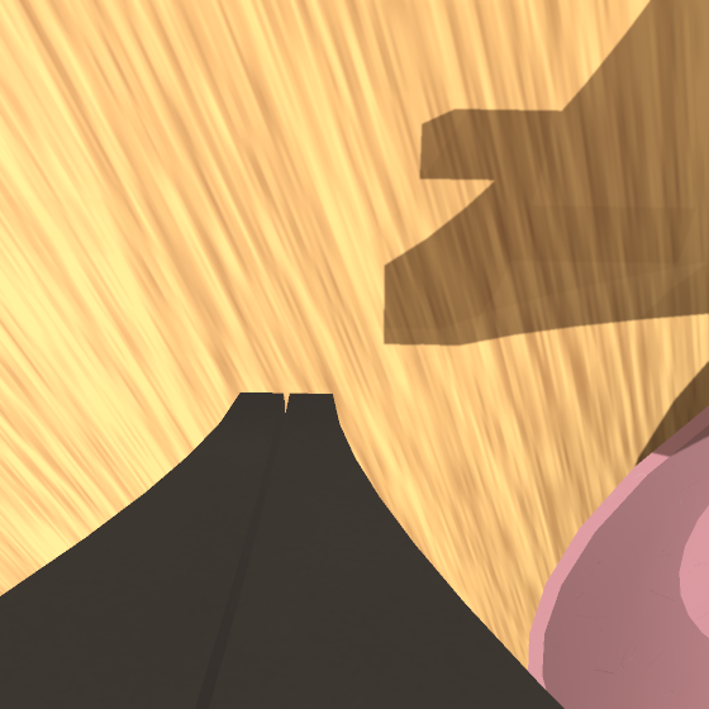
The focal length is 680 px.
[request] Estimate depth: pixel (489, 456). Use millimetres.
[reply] That's 141 millimetres.
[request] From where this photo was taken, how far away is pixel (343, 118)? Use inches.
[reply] Approximately 4.0 inches.
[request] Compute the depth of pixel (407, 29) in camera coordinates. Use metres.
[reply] Depth: 0.095 metres.
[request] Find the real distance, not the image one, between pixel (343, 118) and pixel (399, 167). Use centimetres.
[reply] Estimated: 1.2 centimetres.
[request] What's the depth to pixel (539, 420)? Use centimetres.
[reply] It's about 13.5 centimetres away.
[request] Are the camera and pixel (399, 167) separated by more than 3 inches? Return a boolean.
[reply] true
